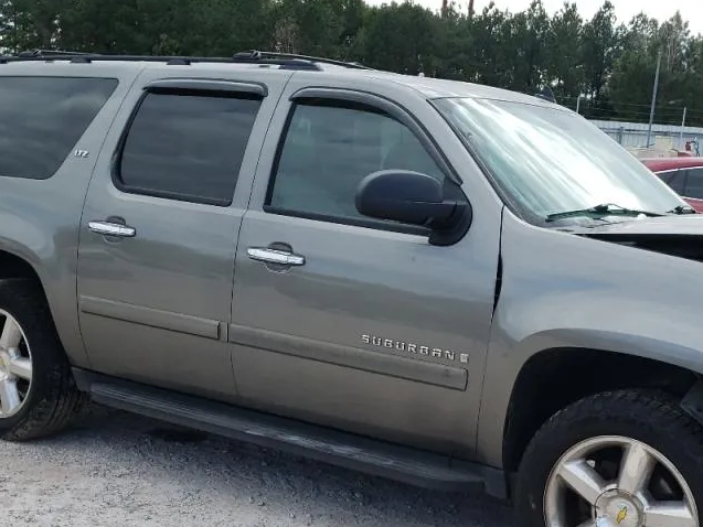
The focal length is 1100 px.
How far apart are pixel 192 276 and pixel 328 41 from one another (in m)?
69.4

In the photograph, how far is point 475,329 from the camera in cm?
385

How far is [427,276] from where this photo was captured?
3.97 meters

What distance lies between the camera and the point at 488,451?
393 cm

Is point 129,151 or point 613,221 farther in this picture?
point 129,151

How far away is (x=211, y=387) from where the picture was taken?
471cm

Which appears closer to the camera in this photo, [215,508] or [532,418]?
[532,418]

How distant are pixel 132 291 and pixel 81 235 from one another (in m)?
0.40

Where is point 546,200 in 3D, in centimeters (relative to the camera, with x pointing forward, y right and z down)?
(411, 73, -24)

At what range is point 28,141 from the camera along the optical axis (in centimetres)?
541

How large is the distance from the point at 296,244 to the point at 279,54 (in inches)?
49.8

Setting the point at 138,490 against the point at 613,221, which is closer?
the point at 613,221

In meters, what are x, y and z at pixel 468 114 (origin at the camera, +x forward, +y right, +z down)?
(4.36, 0.46, -0.58)

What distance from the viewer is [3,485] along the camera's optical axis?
4.92m

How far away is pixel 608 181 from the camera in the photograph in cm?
463

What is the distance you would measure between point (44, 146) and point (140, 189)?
69 cm

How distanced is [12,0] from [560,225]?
71.3 m

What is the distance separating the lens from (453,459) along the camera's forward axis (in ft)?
13.3

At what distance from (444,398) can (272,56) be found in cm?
189

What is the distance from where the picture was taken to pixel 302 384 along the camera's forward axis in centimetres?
435

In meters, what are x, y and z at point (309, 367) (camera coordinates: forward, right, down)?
(4.31, -0.16, 0.41)
